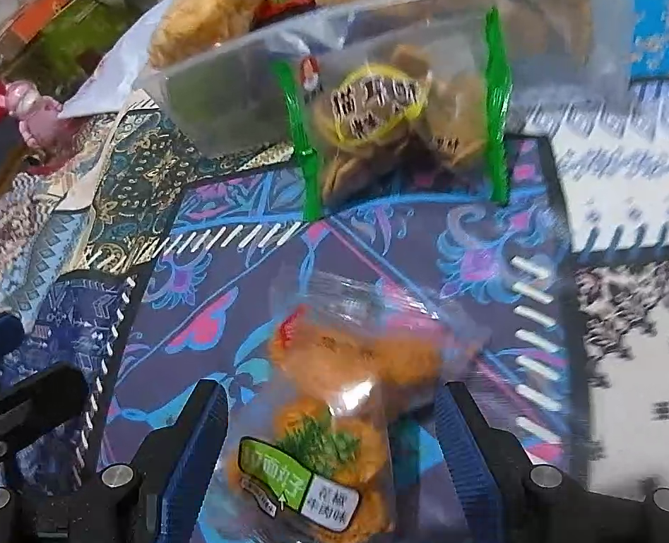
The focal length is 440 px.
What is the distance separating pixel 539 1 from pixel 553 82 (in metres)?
0.042

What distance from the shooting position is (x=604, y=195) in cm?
14.1

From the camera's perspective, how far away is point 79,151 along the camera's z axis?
2.396ft

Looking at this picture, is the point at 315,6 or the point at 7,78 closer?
the point at 315,6

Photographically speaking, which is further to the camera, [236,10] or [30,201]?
[30,201]

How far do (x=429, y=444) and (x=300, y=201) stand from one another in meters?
0.119

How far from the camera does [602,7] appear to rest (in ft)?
0.391

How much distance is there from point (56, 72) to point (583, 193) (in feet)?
5.409

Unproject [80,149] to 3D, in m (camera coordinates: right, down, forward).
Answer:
(-0.495, -0.244, 0.731)

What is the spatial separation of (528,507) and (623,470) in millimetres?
52

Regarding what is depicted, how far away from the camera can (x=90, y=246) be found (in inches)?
9.94

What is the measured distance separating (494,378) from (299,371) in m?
0.058

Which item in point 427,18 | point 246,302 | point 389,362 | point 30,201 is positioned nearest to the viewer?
point 389,362

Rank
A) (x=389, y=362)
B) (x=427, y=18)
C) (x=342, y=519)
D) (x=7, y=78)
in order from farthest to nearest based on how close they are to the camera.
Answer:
(x=7, y=78), (x=427, y=18), (x=389, y=362), (x=342, y=519)

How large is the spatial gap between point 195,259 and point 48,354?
0.383 ft

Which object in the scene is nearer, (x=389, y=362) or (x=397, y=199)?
(x=389, y=362)

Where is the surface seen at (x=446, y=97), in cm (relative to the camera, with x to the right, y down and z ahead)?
(4.0, -6.2, 14.2)

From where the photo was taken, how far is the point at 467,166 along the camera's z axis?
0.147 metres

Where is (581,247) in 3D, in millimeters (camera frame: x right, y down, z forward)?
(85, -9, 133)

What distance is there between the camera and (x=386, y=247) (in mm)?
164

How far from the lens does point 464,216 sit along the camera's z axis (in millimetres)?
158

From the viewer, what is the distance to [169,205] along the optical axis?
0.771ft

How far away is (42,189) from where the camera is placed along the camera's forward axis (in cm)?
64.5
